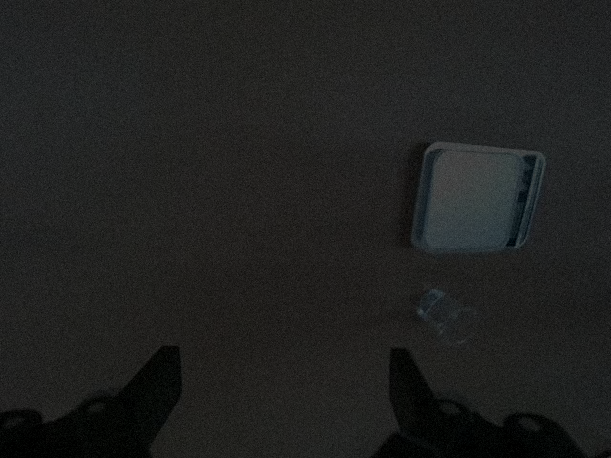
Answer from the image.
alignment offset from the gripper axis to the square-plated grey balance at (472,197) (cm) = right 22.8 / up 5.6
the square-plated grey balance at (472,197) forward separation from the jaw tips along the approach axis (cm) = 36.1
